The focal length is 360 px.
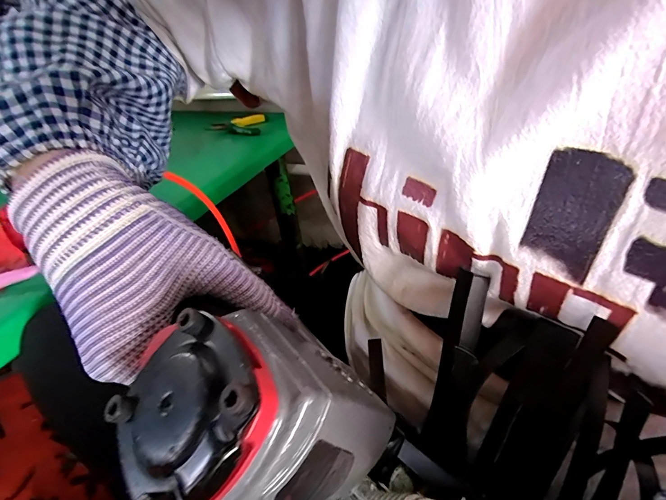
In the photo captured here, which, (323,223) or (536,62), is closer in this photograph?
(536,62)

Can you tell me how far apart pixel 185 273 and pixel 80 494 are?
81.8 cm

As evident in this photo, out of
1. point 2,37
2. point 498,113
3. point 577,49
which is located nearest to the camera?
point 577,49

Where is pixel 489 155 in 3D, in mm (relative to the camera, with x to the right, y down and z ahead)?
(63, -38, 145)

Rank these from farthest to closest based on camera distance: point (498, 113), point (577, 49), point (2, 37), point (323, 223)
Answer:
1. point (323, 223)
2. point (2, 37)
3. point (498, 113)
4. point (577, 49)

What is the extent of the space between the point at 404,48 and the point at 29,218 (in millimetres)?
184

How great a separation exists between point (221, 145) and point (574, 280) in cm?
76.7

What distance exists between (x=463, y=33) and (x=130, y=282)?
0.568 feet

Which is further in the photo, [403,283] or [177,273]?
[403,283]

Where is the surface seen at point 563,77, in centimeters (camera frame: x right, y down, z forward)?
(8.1, -6.1, 12.7)

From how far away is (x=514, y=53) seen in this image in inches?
5.75

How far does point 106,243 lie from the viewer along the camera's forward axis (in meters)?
0.148

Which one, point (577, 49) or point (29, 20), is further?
point (29, 20)

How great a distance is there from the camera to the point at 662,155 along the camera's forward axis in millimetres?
121

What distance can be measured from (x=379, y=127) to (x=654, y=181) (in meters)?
0.118

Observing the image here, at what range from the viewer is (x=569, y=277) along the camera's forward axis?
0.480 feet

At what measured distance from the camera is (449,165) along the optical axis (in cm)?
15.7

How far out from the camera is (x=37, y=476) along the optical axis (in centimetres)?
70.6

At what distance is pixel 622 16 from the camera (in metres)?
0.113

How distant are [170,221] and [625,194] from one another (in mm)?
184

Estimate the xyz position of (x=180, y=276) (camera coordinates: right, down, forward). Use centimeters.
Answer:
(-6.7, 1.2, 15.8)

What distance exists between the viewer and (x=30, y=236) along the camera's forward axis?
0.505 feet

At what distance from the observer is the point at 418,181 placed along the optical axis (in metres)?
0.179
